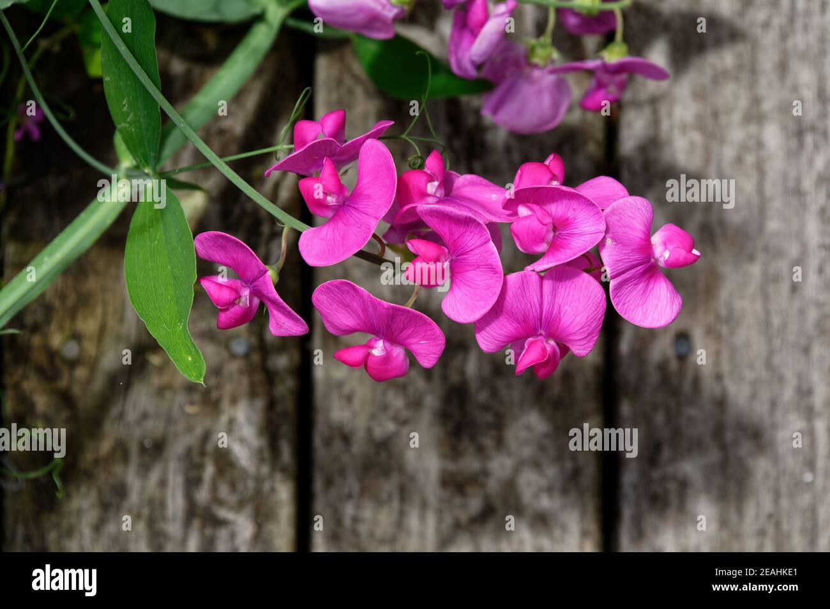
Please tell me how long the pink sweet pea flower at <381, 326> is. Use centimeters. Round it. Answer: Best guess, 3 cm.
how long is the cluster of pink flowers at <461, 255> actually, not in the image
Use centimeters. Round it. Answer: I make the cluster of pink flowers at <461, 255> about 11 cm.
